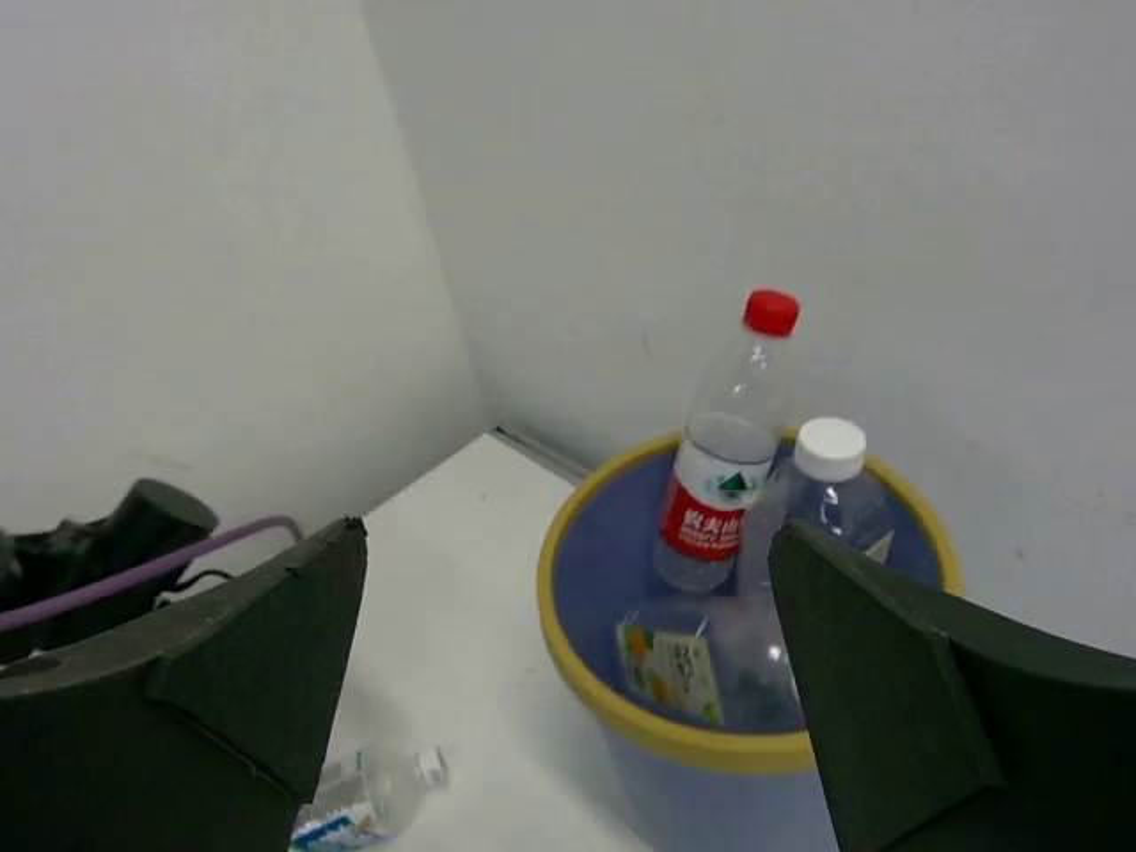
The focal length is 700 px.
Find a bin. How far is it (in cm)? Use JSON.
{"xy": [712, 790], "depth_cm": 37.4}
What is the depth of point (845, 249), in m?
0.53
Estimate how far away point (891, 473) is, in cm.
45.2
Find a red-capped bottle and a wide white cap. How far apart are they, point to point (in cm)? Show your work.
Red-capped bottle: pixel (739, 409), depth ≈ 43.9 cm
Wide white cap: pixel (829, 448), depth ≈ 40.5 cm
Gap across the image ≈ 5.1 cm
Depth gap = 43.9 − 40.5 = 3.4 cm
Straight-line distance = √(gap across the image² + depth gap²) = √(5.1² + 3.4²) = 6.1 cm
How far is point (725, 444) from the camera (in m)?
0.45
